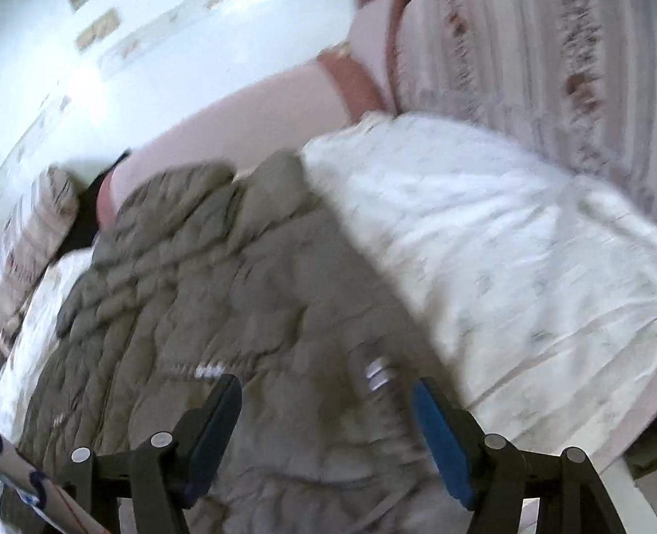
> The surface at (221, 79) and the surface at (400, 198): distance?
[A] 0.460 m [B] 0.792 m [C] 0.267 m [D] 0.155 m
B
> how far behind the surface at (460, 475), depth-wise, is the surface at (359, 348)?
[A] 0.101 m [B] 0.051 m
A
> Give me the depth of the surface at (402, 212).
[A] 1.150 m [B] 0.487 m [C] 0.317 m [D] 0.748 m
C
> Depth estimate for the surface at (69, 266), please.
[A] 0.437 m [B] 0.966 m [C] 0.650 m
C
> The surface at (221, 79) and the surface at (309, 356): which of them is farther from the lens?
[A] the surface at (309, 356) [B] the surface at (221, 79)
B
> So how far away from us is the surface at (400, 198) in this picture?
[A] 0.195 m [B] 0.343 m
B
